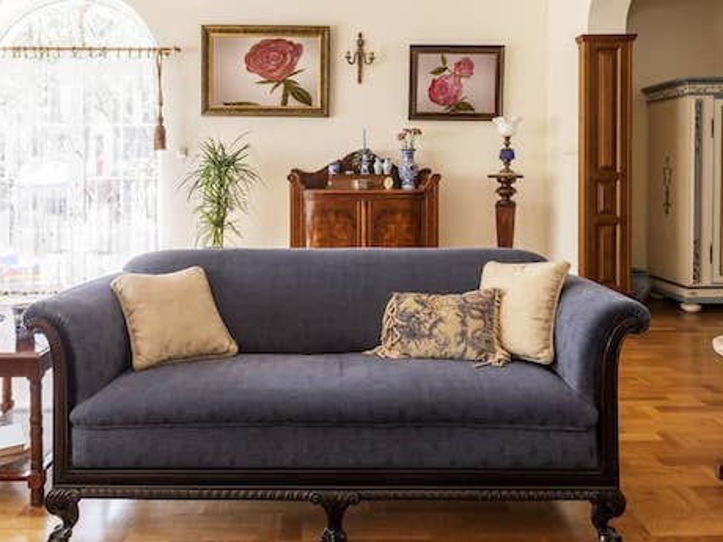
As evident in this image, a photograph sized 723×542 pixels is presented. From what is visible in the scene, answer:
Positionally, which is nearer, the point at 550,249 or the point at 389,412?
the point at 389,412

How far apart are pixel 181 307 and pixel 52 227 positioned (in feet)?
16.7

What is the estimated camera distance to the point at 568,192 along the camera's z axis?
23.5 feet

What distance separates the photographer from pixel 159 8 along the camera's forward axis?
7368 millimetres

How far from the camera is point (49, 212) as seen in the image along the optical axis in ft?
25.1

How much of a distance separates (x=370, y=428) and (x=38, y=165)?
589 centimetres

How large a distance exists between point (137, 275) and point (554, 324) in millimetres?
1386

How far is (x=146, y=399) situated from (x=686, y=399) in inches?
110

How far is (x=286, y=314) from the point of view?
3229 millimetres

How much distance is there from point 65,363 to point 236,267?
2.85ft

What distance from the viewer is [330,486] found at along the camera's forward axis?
102 inches

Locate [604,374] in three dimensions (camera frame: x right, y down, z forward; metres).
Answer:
(0.70, 0.30, 2.62)

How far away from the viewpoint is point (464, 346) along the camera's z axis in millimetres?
2968

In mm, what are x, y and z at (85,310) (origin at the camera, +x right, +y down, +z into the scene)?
(-826, 118, 2698)

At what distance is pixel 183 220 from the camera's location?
7519mm

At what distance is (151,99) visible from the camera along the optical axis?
7.53m

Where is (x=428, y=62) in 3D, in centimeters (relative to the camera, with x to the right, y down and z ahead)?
(55, -172, 744)

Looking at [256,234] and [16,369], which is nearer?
[16,369]

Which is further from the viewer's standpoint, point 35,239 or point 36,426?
point 35,239

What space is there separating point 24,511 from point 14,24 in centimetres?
581

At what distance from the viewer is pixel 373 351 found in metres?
3.14
